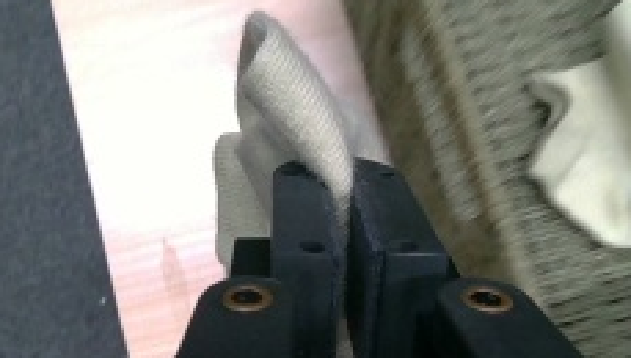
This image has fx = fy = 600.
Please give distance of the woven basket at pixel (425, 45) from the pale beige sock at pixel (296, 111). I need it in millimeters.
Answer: approx. 108mm
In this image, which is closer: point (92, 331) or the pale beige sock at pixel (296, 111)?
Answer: the pale beige sock at pixel (296, 111)
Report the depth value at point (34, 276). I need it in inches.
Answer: approx. 35.9in
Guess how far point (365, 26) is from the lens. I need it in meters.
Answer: approx. 0.295m
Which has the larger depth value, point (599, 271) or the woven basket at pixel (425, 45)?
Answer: point (599, 271)
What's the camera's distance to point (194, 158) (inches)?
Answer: approx. 12.2in
